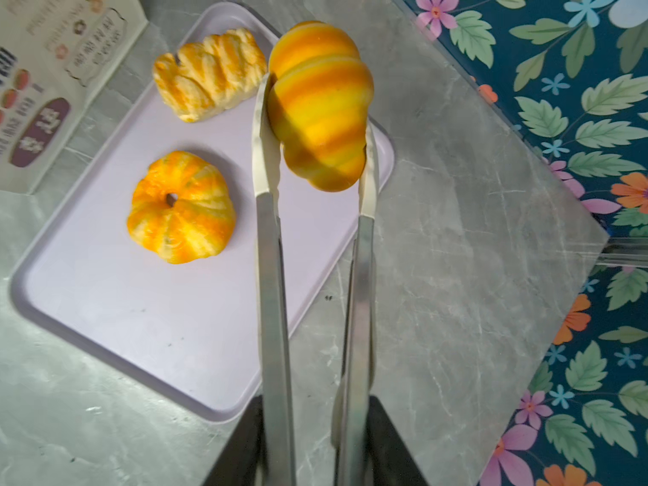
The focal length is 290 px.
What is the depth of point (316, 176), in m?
0.146
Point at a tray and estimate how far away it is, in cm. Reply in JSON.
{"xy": [161, 318], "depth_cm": 31.8}
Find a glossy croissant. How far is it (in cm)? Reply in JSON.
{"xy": [320, 96], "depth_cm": 13.5}
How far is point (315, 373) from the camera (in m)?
0.362
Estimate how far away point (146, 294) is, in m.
0.314
